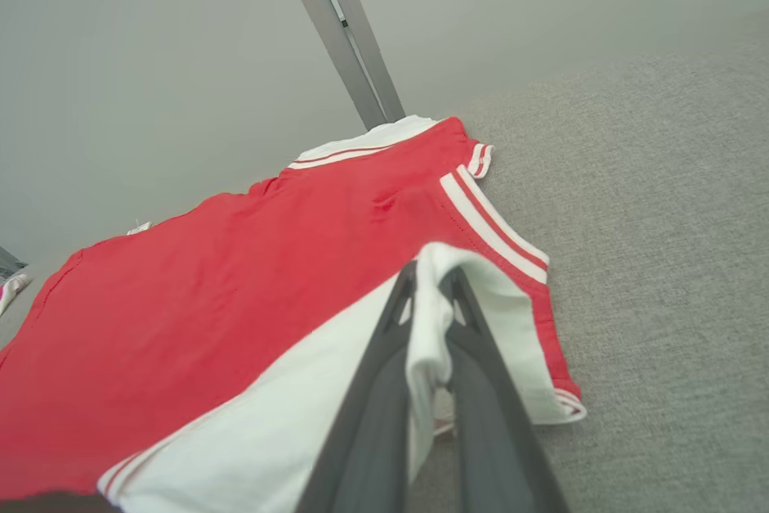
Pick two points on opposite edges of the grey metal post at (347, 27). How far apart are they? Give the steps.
Physical size ≈ 7.7 cm
Edge pixels: (321, 40), (366, 18)
Size in the image = √((366 - 321)² + (40 - 18)²) = 50 px
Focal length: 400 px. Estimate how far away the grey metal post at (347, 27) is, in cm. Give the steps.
Distance from the camera = focal length × physical size / size in the image = 400 × 7.7 / 50 = 61.6 cm
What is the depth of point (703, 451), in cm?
13.0
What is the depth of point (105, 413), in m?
0.222
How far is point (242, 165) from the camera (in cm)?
77.6
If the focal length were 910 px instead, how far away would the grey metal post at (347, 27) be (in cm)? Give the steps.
Distance from the camera = focal length × physical size / size in the image = 910 × 7.7 / 50 = 140.1 cm
